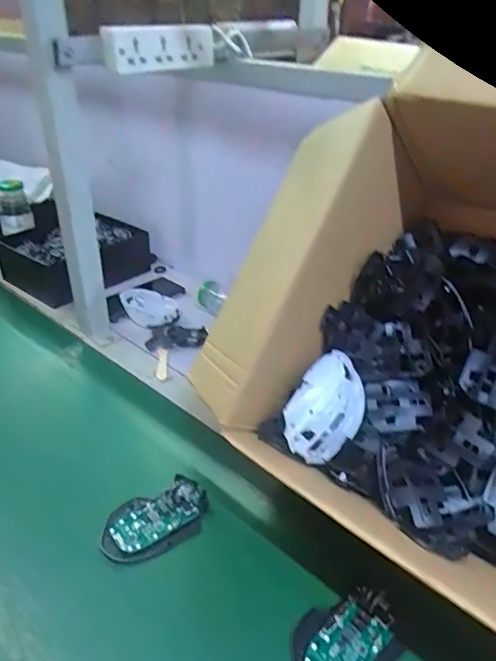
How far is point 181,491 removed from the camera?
1.848ft

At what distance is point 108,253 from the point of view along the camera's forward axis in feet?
3.352

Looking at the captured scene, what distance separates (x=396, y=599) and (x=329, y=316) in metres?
0.329

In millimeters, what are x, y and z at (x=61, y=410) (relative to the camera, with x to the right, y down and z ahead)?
(-271, 116, 747)

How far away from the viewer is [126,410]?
2.470ft

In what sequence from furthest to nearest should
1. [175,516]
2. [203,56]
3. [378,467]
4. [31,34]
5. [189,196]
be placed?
[189,196]
[203,56]
[31,34]
[175,516]
[378,467]

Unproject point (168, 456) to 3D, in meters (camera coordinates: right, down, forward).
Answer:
(-0.114, 0.181, 0.736)

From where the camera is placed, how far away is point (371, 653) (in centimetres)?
44.1

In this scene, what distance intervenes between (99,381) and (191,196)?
377mm

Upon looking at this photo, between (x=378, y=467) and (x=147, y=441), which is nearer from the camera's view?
(x=378, y=467)

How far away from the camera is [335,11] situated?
940mm

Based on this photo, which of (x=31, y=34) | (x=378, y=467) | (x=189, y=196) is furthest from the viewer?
(x=189, y=196)

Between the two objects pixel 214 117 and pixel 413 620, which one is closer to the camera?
pixel 413 620

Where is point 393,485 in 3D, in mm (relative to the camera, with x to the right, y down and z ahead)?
(132, 141, 467)

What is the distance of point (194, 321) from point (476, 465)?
0.523 metres

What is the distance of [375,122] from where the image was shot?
48.6 centimetres

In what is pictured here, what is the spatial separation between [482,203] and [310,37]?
22.06 inches

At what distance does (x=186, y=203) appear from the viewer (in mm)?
945

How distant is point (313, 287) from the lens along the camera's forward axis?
522 mm

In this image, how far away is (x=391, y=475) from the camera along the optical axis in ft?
1.547

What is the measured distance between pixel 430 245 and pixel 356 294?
3.85 inches

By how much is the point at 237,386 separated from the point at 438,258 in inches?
10.64

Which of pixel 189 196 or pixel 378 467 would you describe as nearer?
pixel 378 467
